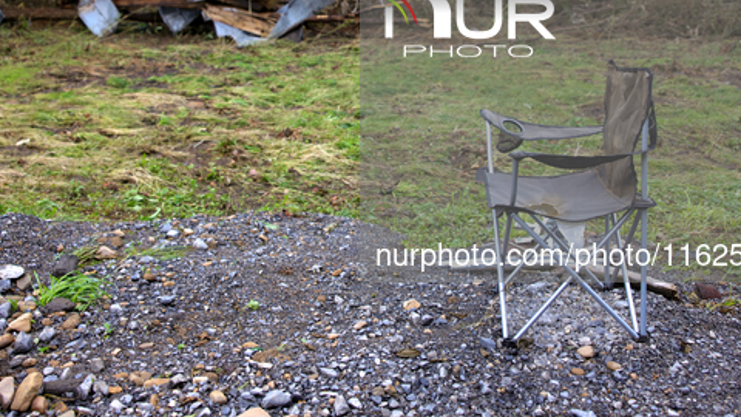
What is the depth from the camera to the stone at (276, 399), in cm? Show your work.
Opposite edges: (261, 403), (292, 398)
Real size across the view ≈ 9.8 cm
Size in the image = √((292 − 261)² + (403 − 398)²) = 31 px
Focal length ≈ 650 px
Distance from the camera = focal length × real size ÷ size in the image = 650 × 9.8 ÷ 31 = 205.5 cm
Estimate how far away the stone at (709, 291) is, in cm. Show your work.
Opposite edges: (694, 291), (720, 291)
Real size across the view ≈ 10.5 cm
Size in the image = 720 − 694 = 26 px
Distance from the camera = focal length × real size ÷ size in the image = 650 × 10.5 ÷ 26 = 262.5 cm
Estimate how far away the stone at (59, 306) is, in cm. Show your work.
Opposite edges: (43, 308), (75, 304)
Real size across the view ≈ 12.4 cm
Size in the image = √((75 − 43)² + (308 − 304)²) = 32 px
Distance from the camera = focal length × real size ÷ size in the image = 650 × 12.4 ÷ 32 = 251.9 cm
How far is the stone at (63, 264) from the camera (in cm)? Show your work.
Opposite edges: (51, 270), (78, 259)
Real size across the view ≈ 12.7 cm
Size in the image = √((78 − 51)² + (270 − 259)²) = 29 px
Distance from the camera = focal length × real size ÷ size in the image = 650 × 12.7 ÷ 29 = 284.7 cm
